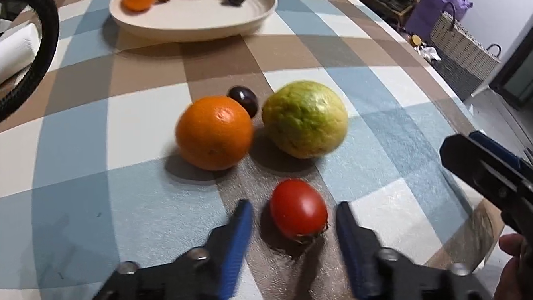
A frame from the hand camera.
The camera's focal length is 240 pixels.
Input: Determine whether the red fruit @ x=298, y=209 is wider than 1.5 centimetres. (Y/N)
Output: Y
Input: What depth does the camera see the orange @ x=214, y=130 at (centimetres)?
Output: ~13 centimetres
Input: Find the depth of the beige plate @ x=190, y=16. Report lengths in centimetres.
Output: ~26 centimetres
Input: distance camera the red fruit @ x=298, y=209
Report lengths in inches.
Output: ~5 inches
